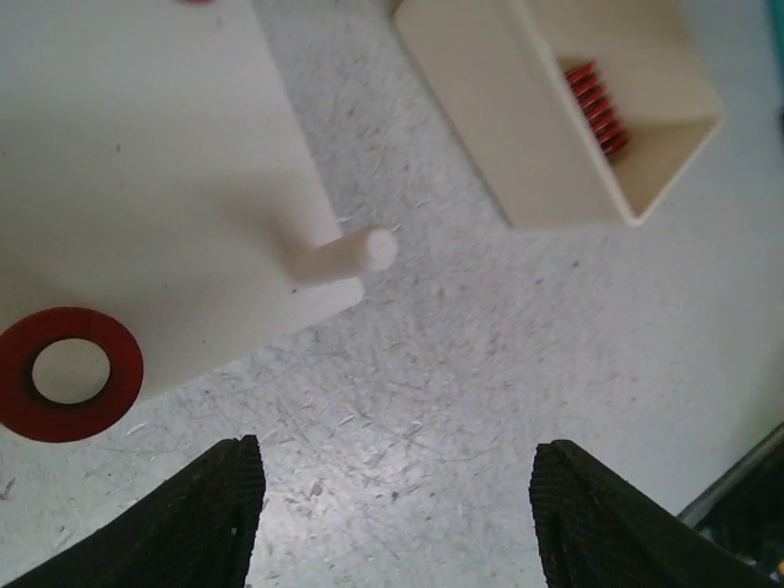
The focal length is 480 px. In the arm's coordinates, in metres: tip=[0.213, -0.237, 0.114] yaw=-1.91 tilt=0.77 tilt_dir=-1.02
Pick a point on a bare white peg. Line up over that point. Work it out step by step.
Bare white peg: at (369, 250)
Going straight down, the gripper lands at: (260, 416)
Error right in the picture ~ 0.008 m
Error up in the picture ~ 0.052 m
Picture right, in the arm's axes = (cos(yaw), sin(yaw)) = (cos(-1.91), sin(-1.91)) = (-0.333, -0.943)
Picture up, in the arm's axes = (-sin(yaw), cos(yaw)) = (0.943, -0.333)
Move = error right * picture right + error up * picture up = 0.008 * (-0.333, -0.943) + 0.052 * (0.943, -0.333) = (0.046, -0.025) m
New position = tip + move = (0.213, -0.237) + (0.046, -0.025) = (0.259, -0.262) m
Distance to move = sqrt(0.046**2 + (-0.025)**2) = 0.052 m
Lined up before the move (within 0.02 m)? 0.052 >= 0.02, so no
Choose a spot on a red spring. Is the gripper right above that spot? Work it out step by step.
Red spring: at (589, 91)
Going straight down, the gripper lands at: (260, 416)
Error right in the picture ~ 0.175 m
Error up in the picture ~ 0.176 m
Picture right, in the arm's axes = (cos(yaw), sin(yaw)) = (cos(-1.91), sin(-1.91)) = (-0.333, -0.943)
Picture up, in the arm's axes = (-sin(yaw), cos(yaw)) = (0.943, -0.333)
Move = error right * picture right + error up * picture up = 0.175 * (-0.333, -0.943) + 0.176 * (0.943, -0.333) = (0.108, -0.224) m
New position = tip + move = (0.213, -0.237) + (0.108, -0.224) = (0.321, -0.461) m
Distance to move = sqrt(0.108**2 + (-0.224)**2) = 0.249 m
Lined up (within 0.02 m)? 0.249 >= 0.02, so no
